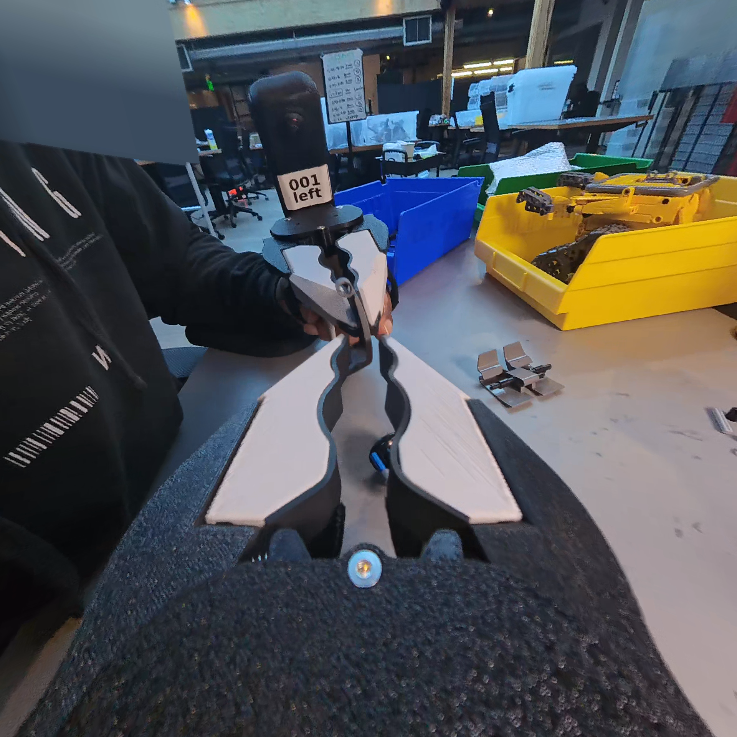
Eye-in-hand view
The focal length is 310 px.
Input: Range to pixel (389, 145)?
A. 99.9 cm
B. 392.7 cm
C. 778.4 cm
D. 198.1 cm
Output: D. 198.1 cm
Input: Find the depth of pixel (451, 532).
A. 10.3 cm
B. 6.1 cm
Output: B. 6.1 cm
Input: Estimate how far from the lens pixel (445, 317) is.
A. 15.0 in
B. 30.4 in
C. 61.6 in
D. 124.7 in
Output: A. 15.0 in
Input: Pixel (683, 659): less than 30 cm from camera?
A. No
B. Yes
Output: B. Yes
